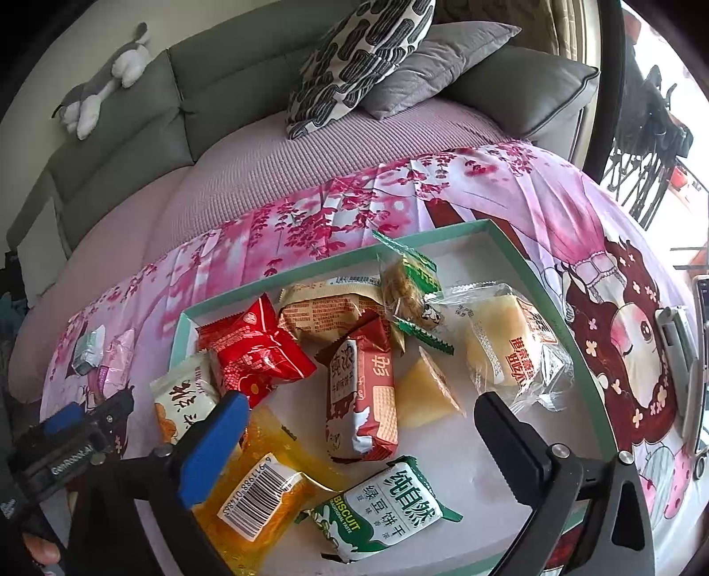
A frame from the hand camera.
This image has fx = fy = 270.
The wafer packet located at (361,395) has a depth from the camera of 13.5 cm.
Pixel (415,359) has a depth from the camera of 15.8 cm.
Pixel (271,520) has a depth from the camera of 10.7 cm.
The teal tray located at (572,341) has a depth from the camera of 13.8 cm.
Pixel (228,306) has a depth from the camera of 22.2 cm.
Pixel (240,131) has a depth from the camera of 61.5 cm.
